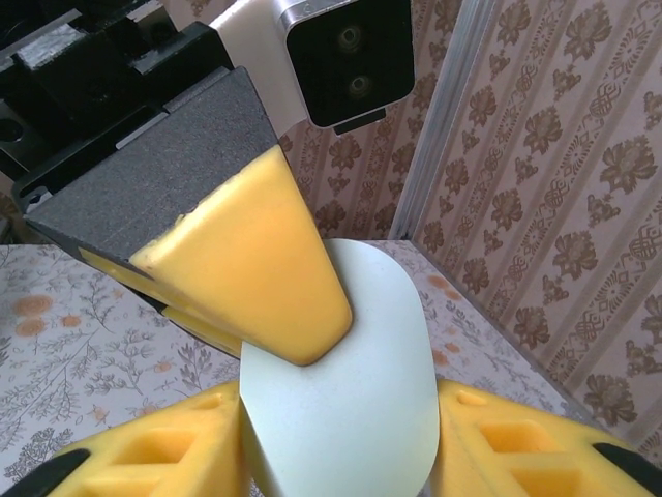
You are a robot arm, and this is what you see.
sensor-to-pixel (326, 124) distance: 14.6 cm
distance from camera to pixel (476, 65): 74.1 cm
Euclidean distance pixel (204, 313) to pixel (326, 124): 9.4 cm
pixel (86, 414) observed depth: 38.3 cm
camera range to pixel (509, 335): 66.0 cm
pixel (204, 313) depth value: 7.5 cm
